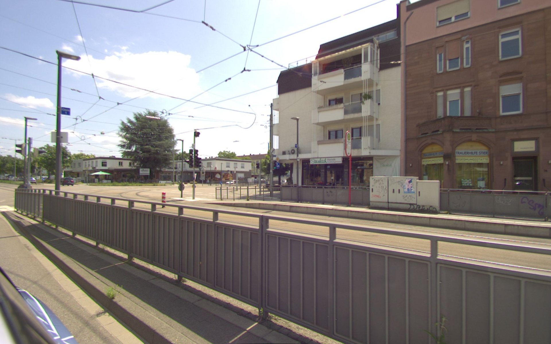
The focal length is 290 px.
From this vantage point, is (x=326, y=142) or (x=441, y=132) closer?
(x=441, y=132)

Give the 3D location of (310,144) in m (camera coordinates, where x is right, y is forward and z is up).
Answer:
(3.67, 27.09, 2.48)

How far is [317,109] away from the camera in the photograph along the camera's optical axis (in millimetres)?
24622

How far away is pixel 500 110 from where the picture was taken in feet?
58.9

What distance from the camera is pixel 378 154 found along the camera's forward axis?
2291 centimetres

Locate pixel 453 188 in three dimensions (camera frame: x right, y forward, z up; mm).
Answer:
(7175, 11271, -680)

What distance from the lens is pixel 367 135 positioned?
855 inches

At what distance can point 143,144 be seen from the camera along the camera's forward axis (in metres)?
70.0

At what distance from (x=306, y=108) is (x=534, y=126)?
1641 centimetres

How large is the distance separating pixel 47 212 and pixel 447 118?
67.9 feet

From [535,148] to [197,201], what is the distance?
19.7 m

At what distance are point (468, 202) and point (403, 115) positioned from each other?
12311 mm

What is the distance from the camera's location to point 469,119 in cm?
1831

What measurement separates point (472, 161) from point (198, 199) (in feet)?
57.8

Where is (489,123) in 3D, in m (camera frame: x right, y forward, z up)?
(13.81, 18.11, 2.92)

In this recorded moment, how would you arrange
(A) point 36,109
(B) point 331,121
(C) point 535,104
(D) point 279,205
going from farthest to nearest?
(B) point 331,121 > (C) point 535,104 > (A) point 36,109 > (D) point 279,205

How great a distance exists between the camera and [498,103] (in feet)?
59.3

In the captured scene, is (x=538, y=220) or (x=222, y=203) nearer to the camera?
(x=538, y=220)

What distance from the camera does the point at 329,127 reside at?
26004 mm

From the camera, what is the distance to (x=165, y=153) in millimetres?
75929

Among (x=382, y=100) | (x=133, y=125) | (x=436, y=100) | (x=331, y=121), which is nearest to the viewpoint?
(x=436, y=100)

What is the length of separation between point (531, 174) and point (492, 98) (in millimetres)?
5862

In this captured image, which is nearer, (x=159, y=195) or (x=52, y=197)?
(x=52, y=197)
